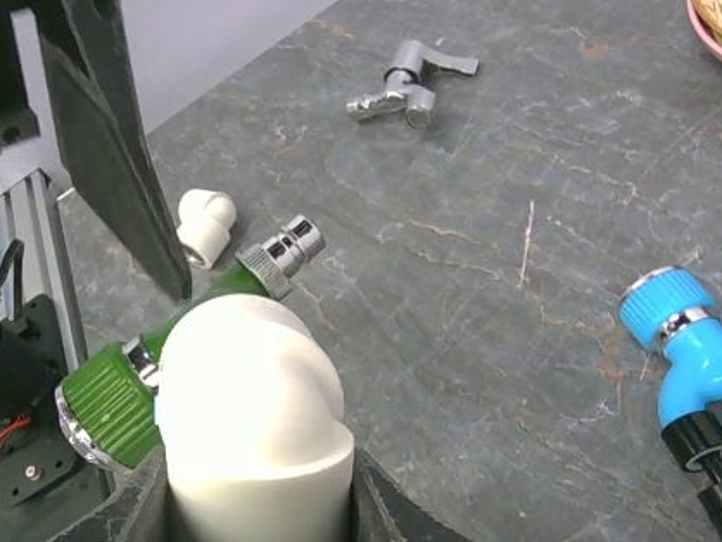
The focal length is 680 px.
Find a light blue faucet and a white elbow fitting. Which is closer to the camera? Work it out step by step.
Light blue faucet: at (719, 366), depth ~ 29.9 cm
White elbow fitting: at (251, 406), depth ~ 11.3 cm
Comparison: 11.3 < 29.9
Closer: white elbow fitting
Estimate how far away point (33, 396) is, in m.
0.516
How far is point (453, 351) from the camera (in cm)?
39.7
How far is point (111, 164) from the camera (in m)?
0.188
